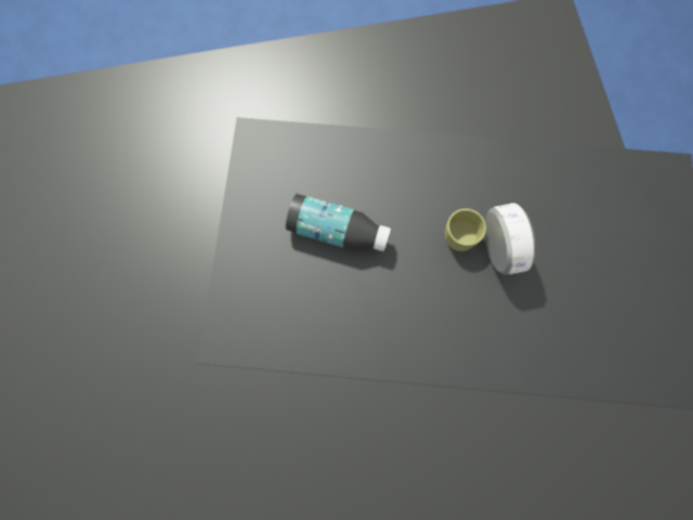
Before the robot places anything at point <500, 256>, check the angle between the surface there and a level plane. roughly 90°
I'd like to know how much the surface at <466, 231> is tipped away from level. roughly 0°
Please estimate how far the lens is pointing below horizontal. roughly 75°
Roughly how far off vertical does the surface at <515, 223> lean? roughly 80°
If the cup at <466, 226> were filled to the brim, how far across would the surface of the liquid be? roughly 4.5 centimeters
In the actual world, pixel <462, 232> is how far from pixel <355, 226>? roughly 15.0 centimeters
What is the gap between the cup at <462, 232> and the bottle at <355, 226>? roughly 7.2 centimeters
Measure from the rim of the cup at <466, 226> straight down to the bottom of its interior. roughly 3.5 centimeters
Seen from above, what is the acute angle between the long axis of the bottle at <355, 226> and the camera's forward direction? roughly 73°
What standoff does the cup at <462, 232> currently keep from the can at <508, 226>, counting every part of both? roughly 0.5 centimeters
